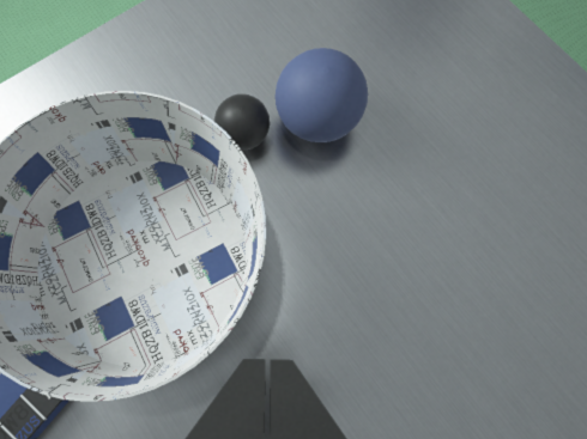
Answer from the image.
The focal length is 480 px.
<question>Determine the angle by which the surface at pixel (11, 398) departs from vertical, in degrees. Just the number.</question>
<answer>90</answer>
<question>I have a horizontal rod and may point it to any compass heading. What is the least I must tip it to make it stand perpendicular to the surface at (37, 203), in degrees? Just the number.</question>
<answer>10</answer>
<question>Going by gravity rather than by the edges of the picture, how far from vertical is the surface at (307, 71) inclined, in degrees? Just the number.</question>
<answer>67</answer>
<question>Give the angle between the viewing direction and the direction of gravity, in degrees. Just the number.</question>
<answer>15</answer>
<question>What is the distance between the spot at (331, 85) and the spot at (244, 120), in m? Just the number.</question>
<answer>0.06</answer>
